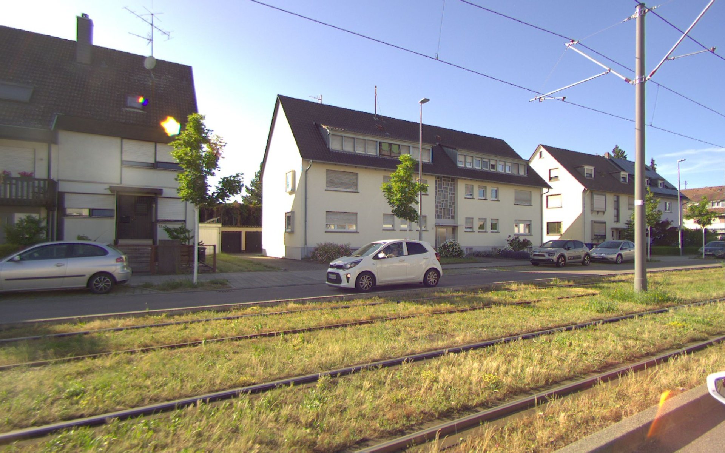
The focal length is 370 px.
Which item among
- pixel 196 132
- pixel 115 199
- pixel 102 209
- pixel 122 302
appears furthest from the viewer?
pixel 102 209

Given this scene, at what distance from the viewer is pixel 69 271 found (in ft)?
32.6

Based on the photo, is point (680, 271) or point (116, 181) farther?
point (116, 181)

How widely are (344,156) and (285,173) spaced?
430 centimetres

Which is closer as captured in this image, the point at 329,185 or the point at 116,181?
the point at 116,181

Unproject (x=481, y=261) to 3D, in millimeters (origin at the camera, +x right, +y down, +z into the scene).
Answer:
(6881, 1806, 21973)

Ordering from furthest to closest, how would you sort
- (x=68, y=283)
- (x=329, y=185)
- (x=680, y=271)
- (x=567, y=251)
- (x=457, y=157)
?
(x=457, y=157)
(x=329, y=185)
(x=567, y=251)
(x=680, y=271)
(x=68, y=283)

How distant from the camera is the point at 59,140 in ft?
57.1

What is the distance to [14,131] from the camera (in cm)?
1578

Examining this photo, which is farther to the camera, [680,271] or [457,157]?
[457,157]

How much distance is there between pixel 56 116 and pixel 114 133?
7.51 feet

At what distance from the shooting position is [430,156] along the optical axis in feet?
97.2

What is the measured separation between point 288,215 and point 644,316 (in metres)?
21.5

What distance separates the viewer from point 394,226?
88.3 feet

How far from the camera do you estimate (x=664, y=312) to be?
7.14 m

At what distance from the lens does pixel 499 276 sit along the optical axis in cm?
1414

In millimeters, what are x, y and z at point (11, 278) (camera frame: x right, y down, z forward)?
(-8911, 1182, 9373)

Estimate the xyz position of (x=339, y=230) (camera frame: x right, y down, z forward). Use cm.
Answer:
(-171, 7, 2478)

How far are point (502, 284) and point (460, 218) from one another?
763 inches

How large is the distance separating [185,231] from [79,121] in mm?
6789

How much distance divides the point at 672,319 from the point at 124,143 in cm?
2213

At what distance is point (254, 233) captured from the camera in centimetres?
3903

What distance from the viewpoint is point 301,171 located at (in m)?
23.5
